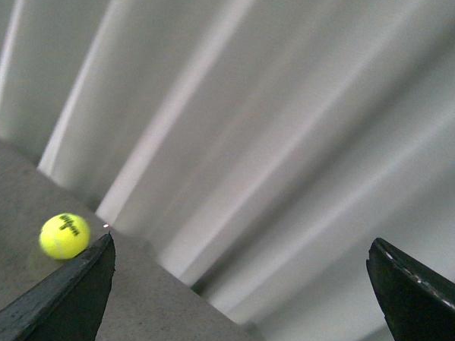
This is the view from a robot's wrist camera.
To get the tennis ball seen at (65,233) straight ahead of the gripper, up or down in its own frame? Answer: down
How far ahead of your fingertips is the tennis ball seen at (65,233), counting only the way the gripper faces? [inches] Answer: 10.7 in
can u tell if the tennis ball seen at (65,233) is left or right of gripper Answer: left
